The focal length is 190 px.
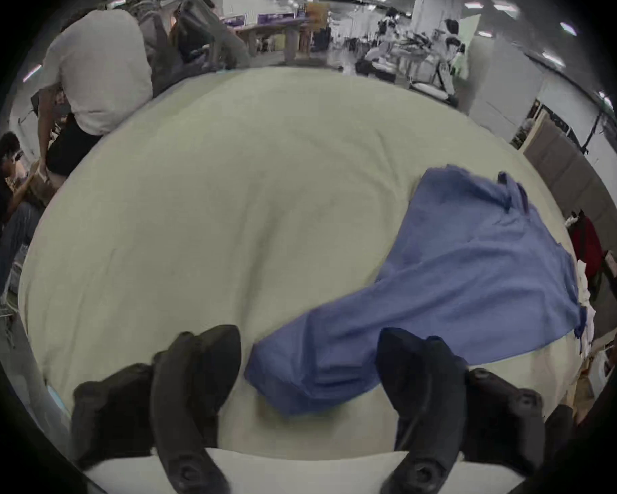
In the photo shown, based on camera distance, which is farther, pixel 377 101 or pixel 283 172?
pixel 377 101

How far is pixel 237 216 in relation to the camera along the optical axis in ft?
0.555

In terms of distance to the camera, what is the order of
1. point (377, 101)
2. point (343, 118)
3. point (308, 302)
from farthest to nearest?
1. point (377, 101)
2. point (343, 118)
3. point (308, 302)

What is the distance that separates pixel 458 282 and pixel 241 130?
0.353m

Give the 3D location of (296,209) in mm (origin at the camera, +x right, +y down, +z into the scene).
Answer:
(-11, -35, 177)

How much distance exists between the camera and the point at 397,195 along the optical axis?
199mm

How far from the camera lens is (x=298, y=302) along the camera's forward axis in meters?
0.135

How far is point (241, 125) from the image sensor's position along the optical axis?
0.877 ft

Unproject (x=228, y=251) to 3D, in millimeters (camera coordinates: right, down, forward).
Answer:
(-67, 4, 151)

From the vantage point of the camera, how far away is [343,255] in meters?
0.155

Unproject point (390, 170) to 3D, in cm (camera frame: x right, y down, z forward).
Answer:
(10.7, -10.0, 22.3)

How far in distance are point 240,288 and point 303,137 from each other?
0.729ft

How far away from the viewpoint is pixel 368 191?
0.645ft

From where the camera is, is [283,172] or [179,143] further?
[179,143]

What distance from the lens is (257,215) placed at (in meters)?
0.171

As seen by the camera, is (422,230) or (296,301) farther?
(422,230)

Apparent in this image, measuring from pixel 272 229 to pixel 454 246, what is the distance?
177 millimetres

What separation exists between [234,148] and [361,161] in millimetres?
172

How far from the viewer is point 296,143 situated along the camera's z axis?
0.780ft

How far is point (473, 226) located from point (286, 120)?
1.043 feet

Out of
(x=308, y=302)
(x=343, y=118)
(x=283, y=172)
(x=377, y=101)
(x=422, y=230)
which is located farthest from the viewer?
(x=377, y=101)

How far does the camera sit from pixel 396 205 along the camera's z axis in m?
0.190

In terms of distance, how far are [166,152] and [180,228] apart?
0.612 feet
